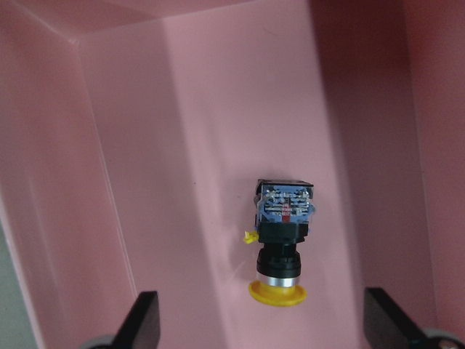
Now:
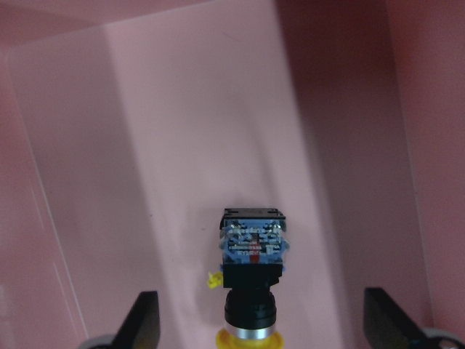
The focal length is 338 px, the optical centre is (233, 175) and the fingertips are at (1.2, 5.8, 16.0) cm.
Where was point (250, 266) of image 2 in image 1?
[282, 225]
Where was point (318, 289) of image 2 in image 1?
[336, 250]
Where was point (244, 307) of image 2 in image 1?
[275, 259]
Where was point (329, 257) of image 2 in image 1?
[346, 223]
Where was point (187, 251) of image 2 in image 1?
[224, 215]
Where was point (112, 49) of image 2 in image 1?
[169, 39]
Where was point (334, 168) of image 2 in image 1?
[353, 147]
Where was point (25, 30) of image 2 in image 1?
[95, 21]
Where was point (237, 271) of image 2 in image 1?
[270, 229]
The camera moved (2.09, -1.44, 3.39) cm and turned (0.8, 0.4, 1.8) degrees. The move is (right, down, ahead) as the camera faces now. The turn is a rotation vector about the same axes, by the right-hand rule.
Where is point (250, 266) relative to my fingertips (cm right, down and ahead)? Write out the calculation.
Match in image 1: (282, 225)
Lens distortion: small
Without the rotation = (282, 225) rotated by (-0.8, -0.4, -1.8) degrees = (281, 228)
Shift in y = 228 − 266 = -38 px
Pixels from centre = 228 − 175 = 53 px
Depth = (focal length × move down − pixels from centre × move ahead) / shift = (338 × (-1.44) − 53 × 3.39) / (-38) = (-486.72 − 179.67) / (-38) = -666.39 / (-38) = 17.5 cm
Right of the camera = (x − centre x) × depth / focal length = (250 − 233) × 17.5 / 338 = 0.9 cm
Down from the camera = (y − centre y) × depth / focal length = (266 − 175) × 17.5 / 338 = 4.7 cm
From the fingertips = (right, down, depth) − fingertips = (0.9, 4.7, 17.5) − (1.2, 5.8, 16.0) = (-0.3, -1.1, 1.5) cm
Between the fingers? no
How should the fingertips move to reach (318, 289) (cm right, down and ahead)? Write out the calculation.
Match in image 1: (336, 250)
Lens distortion: small
Without the rotation = (336, 250) rotated by (-0.8, -0.4, -1.8) degrees = (336, 252)
Shift in y = 252 − 289 = -37 px
Pixels from centre = 252 − 175 = 77 px
Depth = (focal length × move down − pixels from centre × move ahead) / shift = (338 × (-1.44) − 77 × 3.39) / (-37) = (-486.72 − 261.03) / (-37) = -747.75 / (-37) = 20.2 cm
Right of the camera = (x − centre x) × depth / focal length = (318 − 233) × 20.2 / 338 = 5.1 cm
Down from the camera = (y − centre y) × depth / focal length = (289 − 175) × 20.2 / 338 = 6.8 cm
From the fingertips = (right, down, depth) − fingertips = (5.1, 6.8, 20.2) − (1.2, 5.8, 16.0) = (3.9, 1.0, 4.2) cm
Between the fingers? no
